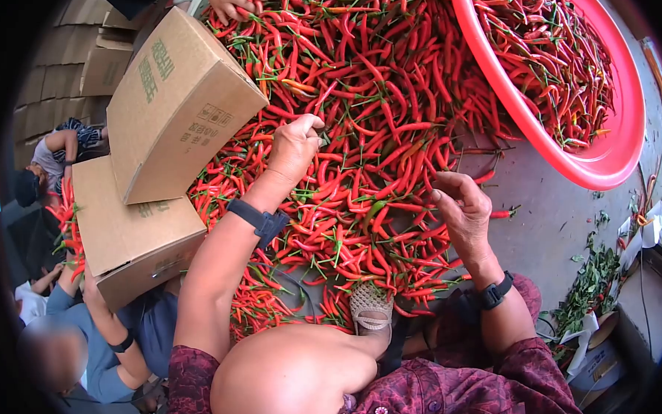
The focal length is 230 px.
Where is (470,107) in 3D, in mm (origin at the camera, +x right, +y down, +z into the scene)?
(235, -172, 307)

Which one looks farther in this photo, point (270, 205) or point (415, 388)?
point (270, 205)

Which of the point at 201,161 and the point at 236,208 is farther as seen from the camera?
the point at 201,161

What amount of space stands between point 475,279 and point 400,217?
0.611 ft

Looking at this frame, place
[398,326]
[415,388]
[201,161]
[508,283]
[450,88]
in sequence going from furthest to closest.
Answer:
[398,326]
[201,161]
[450,88]
[508,283]
[415,388]

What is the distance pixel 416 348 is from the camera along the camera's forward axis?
425 millimetres

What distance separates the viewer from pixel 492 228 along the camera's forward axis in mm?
364

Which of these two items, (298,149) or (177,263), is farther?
(177,263)

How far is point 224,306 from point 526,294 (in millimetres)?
481

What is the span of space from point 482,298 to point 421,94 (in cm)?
33.9

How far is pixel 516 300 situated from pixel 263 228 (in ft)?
1.301

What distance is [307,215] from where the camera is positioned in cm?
41.9

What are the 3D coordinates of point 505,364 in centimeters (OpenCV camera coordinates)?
(24.8, 23.1, 19.6)

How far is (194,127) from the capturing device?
0.286m

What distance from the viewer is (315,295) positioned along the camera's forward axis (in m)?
0.526

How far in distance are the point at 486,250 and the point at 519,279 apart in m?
0.147

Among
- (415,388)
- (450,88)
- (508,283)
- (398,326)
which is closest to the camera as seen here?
(415,388)

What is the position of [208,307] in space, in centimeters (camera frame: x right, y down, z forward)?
(-15.2, 12.1, 23.0)

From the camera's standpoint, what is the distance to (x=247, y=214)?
0.980ft

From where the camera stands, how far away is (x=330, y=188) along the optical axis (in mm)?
412

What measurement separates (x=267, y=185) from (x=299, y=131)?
0.091m

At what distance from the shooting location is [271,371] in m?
0.136

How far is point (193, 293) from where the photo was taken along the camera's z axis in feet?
0.760
